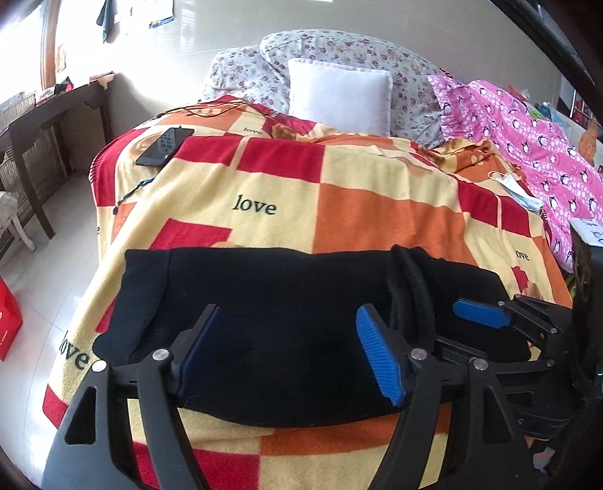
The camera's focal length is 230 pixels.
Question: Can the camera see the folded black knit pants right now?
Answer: yep

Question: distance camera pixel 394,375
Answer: Its depth is about 67 mm.

